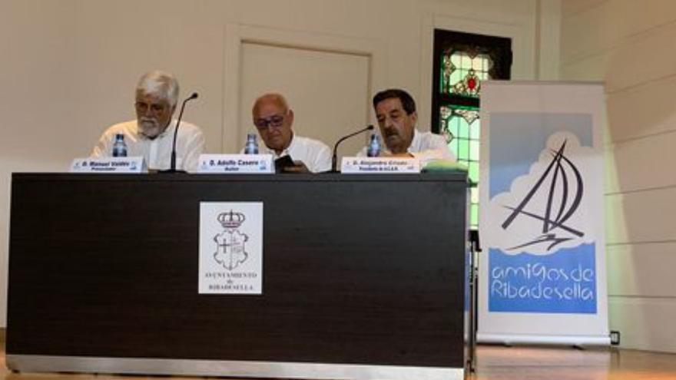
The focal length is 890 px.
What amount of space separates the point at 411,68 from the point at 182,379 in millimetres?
3163

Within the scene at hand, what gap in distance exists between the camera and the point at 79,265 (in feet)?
8.98

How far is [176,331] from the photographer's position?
2.67 m

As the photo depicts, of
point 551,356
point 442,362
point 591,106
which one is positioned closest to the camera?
point 442,362

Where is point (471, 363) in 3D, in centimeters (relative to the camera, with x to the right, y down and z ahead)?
(46, 60, 306)

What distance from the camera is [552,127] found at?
4945 mm

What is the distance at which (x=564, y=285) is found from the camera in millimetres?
4762

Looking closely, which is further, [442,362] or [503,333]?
[503,333]

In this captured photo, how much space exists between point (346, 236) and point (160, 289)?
59 centimetres

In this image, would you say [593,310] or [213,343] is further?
[593,310]

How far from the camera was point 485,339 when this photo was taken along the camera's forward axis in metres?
4.77

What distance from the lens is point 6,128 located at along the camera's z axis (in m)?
4.58

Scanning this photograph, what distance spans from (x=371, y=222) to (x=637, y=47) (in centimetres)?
294

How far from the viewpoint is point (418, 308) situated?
2594 mm

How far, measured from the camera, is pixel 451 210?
2592mm

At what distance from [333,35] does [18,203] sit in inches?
111

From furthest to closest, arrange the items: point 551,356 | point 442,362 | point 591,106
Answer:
point 591,106 > point 551,356 > point 442,362

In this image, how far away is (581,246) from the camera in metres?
4.79

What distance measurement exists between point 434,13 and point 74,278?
336cm

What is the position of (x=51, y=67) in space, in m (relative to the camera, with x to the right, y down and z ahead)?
(-1.51, -0.65, 4.70)

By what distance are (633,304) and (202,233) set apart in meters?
2.99

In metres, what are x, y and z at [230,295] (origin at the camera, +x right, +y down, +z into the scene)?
(-0.32, 0.32, 2.66)

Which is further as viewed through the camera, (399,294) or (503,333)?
(503,333)
